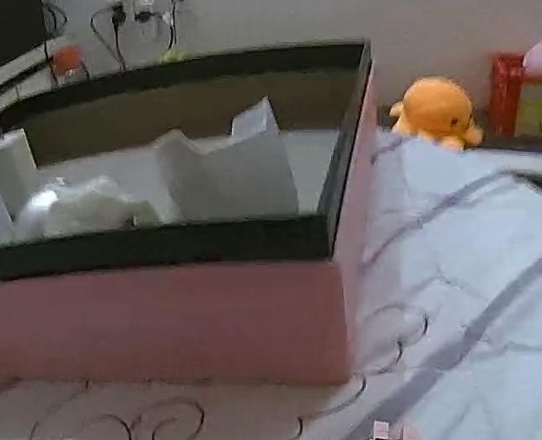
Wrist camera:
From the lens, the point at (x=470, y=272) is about 0.187 metres away.
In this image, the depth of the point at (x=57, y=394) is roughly 0.171 metres.
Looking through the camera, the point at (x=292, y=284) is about 0.136 metres away.
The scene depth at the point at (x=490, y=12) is 1.119 metres.
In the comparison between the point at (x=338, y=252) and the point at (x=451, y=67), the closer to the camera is the point at (x=338, y=252).
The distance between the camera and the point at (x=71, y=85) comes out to 0.369 metres.
